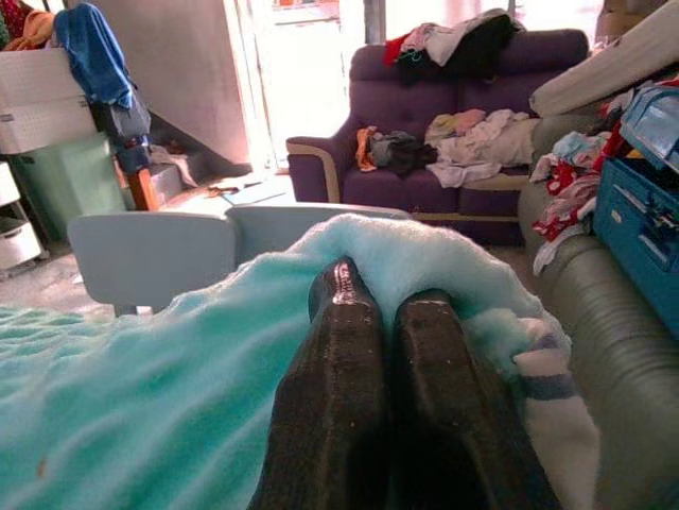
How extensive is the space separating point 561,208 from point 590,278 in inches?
9.45

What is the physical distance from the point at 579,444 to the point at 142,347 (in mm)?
101

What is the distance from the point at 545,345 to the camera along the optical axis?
0.083 m

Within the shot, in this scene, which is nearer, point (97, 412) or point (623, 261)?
point (97, 412)

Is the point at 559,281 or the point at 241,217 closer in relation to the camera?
the point at 241,217

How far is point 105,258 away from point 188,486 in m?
0.889

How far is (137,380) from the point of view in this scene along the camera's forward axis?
0.106m

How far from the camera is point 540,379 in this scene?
0.078m

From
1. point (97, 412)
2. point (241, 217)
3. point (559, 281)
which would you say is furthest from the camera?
point (559, 281)

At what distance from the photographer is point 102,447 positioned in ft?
0.315

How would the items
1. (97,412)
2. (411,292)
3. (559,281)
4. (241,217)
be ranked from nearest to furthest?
(411,292) < (97,412) < (241,217) < (559,281)

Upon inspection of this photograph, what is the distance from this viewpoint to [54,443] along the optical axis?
103 mm

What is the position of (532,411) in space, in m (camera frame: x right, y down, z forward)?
(0.035, 0.029, 0.078)

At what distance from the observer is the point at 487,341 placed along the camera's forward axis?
8.3 centimetres

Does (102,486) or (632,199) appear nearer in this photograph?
(102,486)

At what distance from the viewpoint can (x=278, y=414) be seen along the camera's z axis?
5.9 cm

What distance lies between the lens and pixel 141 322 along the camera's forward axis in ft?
0.428

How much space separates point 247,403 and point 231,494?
18 mm

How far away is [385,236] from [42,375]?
0.348ft

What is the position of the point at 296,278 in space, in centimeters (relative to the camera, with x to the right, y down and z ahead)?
(-1.1, 0.7, 11.2)

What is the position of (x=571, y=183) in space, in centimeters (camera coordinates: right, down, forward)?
(59.1, -17.3, 109.7)

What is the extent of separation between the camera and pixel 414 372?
0.063 metres

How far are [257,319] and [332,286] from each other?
0.033 m
